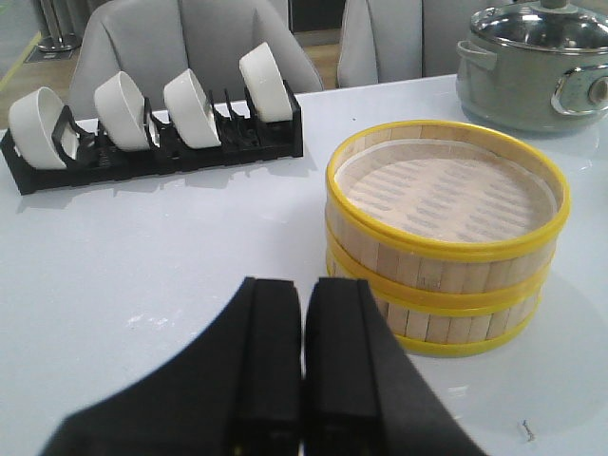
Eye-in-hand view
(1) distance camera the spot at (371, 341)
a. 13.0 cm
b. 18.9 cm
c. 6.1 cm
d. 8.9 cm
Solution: d
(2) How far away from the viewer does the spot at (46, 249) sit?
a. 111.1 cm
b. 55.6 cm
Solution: b
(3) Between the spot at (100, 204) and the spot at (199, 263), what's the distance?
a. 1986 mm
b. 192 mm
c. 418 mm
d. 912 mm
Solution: b
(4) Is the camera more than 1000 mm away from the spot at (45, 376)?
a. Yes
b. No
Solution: b
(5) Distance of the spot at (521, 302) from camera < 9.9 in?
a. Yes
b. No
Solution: b
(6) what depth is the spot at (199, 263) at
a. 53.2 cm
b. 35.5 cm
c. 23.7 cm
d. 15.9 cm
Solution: a
